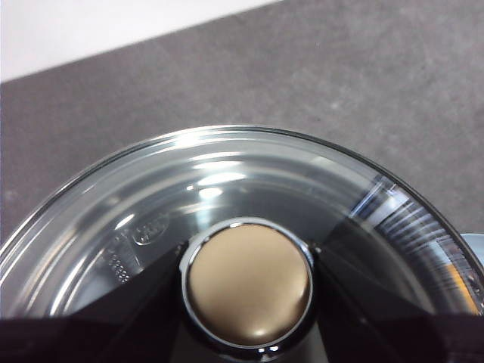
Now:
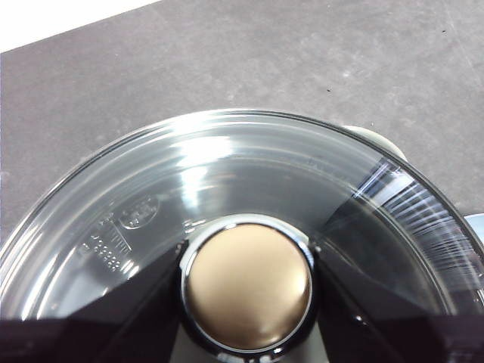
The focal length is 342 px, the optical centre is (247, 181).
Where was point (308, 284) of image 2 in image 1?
moved
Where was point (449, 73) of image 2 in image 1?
[429, 106]
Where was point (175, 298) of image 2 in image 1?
on the gripper
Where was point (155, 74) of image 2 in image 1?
[158, 102]
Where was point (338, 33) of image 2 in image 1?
[327, 68]
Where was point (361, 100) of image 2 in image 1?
[348, 129]
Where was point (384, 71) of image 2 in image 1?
[369, 103]
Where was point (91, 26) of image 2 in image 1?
[97, 56]
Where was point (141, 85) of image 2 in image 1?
[144, 112]
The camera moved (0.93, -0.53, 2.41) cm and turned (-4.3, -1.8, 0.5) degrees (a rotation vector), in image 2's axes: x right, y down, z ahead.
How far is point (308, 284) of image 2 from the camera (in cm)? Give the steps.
In image 1: it moved, so can't triangulate
Depth by eye ≈ 10.0 cm
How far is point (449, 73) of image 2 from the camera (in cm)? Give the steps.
In image 1: (429, 106)
Lens distortion: small
With the camera's turn undone = (429, 106) rotated by (4.3, 1.8, -0.5) degrees = (446, 75)
Disparity in x = 446 - 449 = -3 px, too small to triangulate
Depth by eye ≈ 44.9 cm
